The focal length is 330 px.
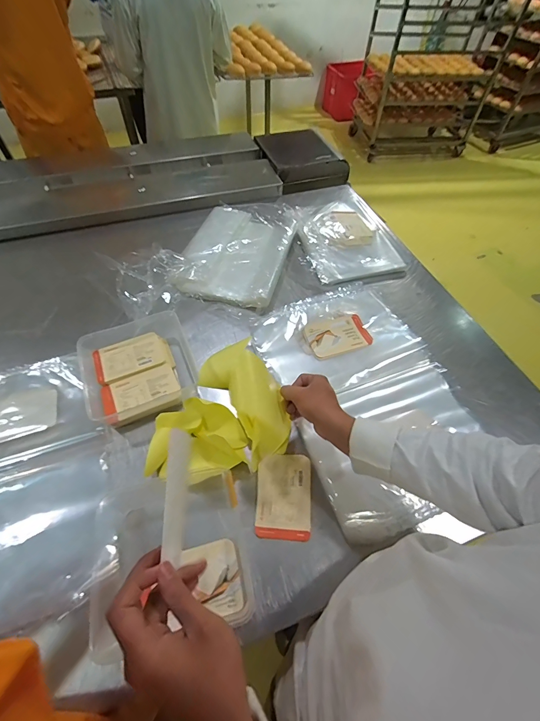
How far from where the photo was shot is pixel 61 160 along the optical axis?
4.739 ft

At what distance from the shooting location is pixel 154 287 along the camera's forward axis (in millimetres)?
793

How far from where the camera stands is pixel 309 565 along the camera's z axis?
0.495 metres

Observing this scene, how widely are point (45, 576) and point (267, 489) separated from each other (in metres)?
0.350

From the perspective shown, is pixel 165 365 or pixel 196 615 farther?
pixel 165 365

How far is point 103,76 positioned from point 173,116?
25.27 inches

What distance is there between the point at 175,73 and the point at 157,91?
0.109m

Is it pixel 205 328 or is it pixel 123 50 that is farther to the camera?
pixel 123 50

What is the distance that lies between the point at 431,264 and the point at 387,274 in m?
1.973

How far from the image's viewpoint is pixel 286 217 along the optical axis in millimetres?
910

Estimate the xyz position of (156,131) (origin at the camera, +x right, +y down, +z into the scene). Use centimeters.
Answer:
(-53.5, -107.7, 154.3)

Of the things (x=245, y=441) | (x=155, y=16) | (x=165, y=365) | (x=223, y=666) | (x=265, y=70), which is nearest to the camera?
(x=223, y=666)

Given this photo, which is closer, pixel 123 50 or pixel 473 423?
pixel 473 423

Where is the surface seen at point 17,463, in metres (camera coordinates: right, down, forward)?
(-0.429, 0.175, 0.559)

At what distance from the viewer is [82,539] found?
1.665 feet

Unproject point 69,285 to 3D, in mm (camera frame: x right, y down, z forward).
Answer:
(-521, -195, 852)

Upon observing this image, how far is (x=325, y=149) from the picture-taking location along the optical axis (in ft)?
3.828

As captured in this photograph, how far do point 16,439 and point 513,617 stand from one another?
0.725 m

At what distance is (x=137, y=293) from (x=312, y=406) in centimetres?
54.9

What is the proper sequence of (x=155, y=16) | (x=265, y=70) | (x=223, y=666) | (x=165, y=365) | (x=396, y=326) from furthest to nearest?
(x=265, y=70) > (x=155, y=16) > (x=396, y=326) > (x=165, y=365) > (x=223, y=666)

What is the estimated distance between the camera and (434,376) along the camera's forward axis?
0.659m

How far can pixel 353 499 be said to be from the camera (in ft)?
1.703

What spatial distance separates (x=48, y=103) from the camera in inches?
51.88
